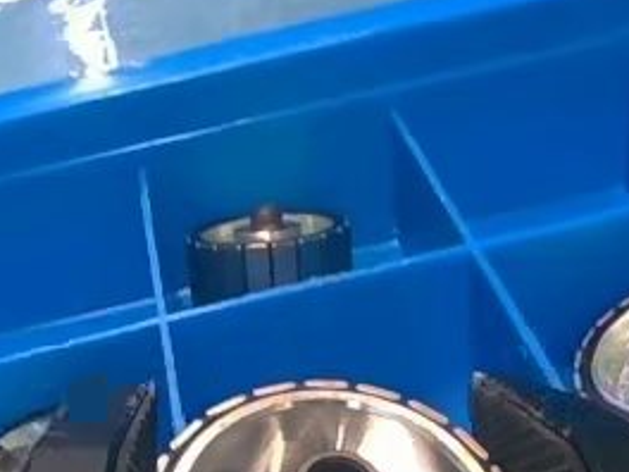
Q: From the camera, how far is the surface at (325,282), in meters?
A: 0.163 m
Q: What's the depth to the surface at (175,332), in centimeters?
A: 16.1 cm
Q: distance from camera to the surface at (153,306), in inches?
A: 8.1 in
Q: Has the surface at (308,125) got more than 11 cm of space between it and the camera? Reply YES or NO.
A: YES
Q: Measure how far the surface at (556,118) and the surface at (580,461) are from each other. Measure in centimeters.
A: 13.5 cm
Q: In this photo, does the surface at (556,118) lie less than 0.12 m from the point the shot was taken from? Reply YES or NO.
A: NO
